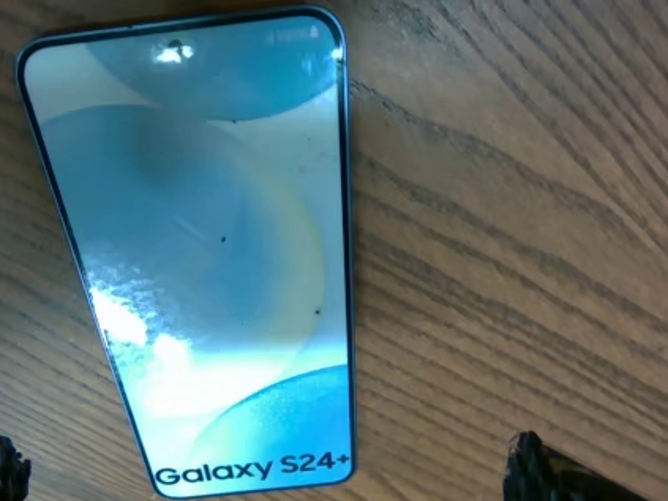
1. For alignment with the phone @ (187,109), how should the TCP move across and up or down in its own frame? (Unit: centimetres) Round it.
2 left; 6 up
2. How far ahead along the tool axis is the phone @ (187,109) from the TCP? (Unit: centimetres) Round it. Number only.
6
